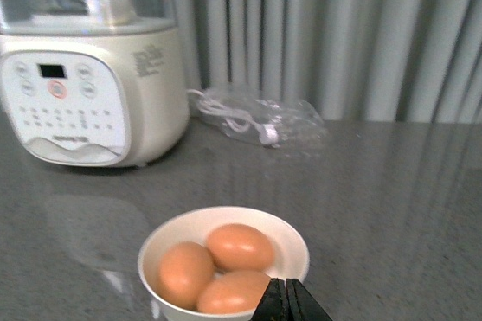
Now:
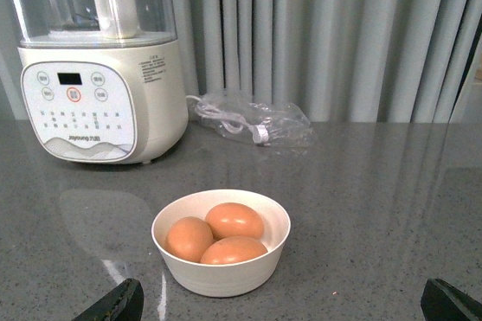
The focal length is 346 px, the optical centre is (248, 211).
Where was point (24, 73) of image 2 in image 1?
[1, 64]
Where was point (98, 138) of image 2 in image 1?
[86, 138]
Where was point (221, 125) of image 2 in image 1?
[226, 122]
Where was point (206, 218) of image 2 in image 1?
[206, 242]
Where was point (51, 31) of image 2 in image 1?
[32, 15]
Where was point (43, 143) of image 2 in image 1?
[24, 143]
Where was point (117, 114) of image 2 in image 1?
[107, 112]
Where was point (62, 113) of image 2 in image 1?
[45, 110]
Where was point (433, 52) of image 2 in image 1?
[461, 45]
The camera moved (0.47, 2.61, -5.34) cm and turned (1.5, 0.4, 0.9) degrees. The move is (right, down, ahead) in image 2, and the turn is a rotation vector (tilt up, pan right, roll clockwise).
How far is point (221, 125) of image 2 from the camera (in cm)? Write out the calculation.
Match in image 1: (226, 122)
Lens distortion: small
With the camera's turn undone = (226, 122) rotated by (-1.5, -0.4, -0.9) degrees = (222, 132)
Disparity in y = 132 − 125 = 7 px, too small to triangulate
Estimated depth ≈ 64.5 cm
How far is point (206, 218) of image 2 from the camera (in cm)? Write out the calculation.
Match in image 1: (206, 242)
Lens distortion: small
With the camera's turn undone = (206, 242) rotated by (-1.5, -0.4, -0.9) degrees = (204, 252)
Disparity in y = 252 − 218 = 34 px
Pixels from centre = 252 − 211 = 41 px
Depth = (focal length × move down − pixels from centre × move ahead) / disparity = (346 × 2.61 − 41 × (-5.34)) / 34 = (903.06 − (-218.94)) / 34 = 1122 / 34 = 33.0 cm
